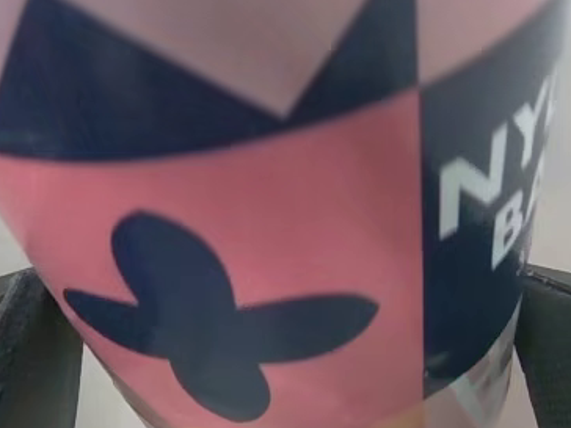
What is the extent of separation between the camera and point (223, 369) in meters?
0.062

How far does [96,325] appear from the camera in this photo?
0.206 feet

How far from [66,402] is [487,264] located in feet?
0.182

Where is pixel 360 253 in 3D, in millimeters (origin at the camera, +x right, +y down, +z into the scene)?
(7, 4, 56)

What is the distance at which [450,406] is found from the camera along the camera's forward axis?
78mm

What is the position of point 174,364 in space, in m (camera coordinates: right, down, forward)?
(-0.011, 0.016, 0.063)

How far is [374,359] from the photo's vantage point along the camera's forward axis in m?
0.064

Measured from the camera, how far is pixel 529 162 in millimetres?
66

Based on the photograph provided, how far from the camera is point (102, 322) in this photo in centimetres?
6.2

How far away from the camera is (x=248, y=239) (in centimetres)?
5.4

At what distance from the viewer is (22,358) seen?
65mm

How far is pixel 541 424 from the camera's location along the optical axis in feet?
0.283

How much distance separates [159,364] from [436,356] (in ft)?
0.099

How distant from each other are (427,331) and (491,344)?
0.015 m

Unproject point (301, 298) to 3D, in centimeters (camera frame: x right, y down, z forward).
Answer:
(0.1, 0.8, 5.7)

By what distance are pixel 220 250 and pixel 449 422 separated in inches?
1.76

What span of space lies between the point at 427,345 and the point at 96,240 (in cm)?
3.6
